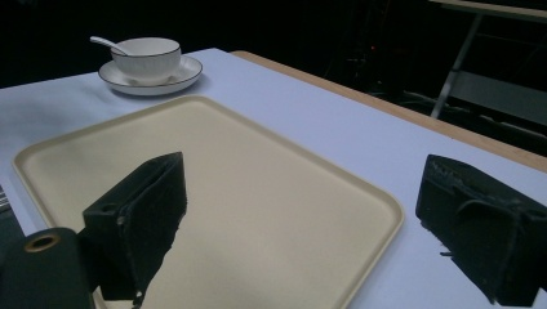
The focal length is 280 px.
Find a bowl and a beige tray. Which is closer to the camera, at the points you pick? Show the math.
Bowl: pixel (149, 66), depth: about 45.8 cm
Beige tray: pixel (289, 224), depth: about 27.6 cm
Compare the depths: 27.6 < 45.8
Closer to the camera: beige tray
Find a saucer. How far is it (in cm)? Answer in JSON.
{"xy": [187, 74], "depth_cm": 53.4}
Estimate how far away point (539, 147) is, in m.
1.631
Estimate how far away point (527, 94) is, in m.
1.383
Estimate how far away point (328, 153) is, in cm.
38.1
